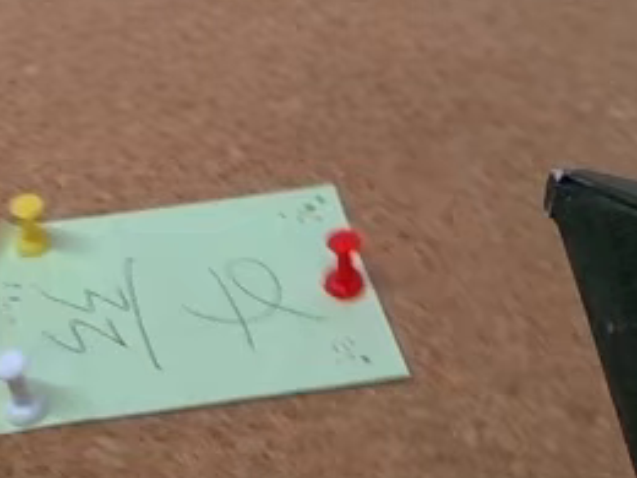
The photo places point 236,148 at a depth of 0.221 meters.
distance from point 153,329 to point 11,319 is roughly 0.028 meters
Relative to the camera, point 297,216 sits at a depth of 0.207 meters.
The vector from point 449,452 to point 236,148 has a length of 0.084 meters.
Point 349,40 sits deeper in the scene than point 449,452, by 0.082 meters.
